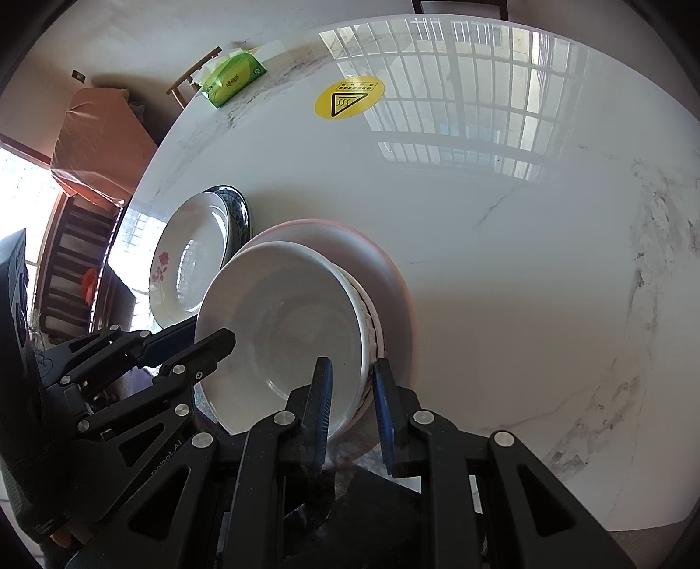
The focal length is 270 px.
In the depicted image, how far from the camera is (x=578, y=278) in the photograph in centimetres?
15.3

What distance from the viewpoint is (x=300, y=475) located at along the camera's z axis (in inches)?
2.62

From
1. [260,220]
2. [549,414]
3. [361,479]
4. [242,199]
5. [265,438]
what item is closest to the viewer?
[265,438]

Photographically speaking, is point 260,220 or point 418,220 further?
point 260,220

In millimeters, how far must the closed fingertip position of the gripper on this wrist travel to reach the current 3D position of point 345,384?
24

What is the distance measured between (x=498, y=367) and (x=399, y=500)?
0.133 m

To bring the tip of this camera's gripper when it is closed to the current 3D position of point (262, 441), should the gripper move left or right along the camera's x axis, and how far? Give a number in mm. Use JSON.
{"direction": "left", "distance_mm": 27}

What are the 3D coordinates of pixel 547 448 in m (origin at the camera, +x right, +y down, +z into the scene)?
(0.150, 0.114, 0.138)

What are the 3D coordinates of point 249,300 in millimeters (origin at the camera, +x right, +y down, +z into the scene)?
(-63, 2, 164)

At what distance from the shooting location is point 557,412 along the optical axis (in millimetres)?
141

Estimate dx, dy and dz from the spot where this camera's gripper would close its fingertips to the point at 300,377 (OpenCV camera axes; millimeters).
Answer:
(-32, 15, 38)

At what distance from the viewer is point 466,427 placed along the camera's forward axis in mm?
167

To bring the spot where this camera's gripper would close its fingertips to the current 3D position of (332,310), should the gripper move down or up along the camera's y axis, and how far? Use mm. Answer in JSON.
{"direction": "up", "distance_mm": 29}

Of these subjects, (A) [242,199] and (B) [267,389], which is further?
(A) [242,199]

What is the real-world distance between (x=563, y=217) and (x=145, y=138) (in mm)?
2430

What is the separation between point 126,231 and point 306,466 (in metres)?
0.692

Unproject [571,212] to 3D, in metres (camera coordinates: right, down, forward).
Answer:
(0.187, -0.071, 0.161)

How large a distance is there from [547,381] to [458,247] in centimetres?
12.4

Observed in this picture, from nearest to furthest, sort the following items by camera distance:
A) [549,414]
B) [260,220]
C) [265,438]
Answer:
[265,438]
[549,414]
[260,220]

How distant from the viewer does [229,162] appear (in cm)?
33.2

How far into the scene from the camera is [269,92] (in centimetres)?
34.8

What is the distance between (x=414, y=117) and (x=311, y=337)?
0.798ft

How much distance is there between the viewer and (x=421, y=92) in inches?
9.34

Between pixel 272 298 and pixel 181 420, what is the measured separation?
98 mm

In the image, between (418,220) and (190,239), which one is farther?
(190,239)

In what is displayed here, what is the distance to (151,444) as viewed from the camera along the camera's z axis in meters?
0.076

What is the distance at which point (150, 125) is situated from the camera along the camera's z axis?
1534mm
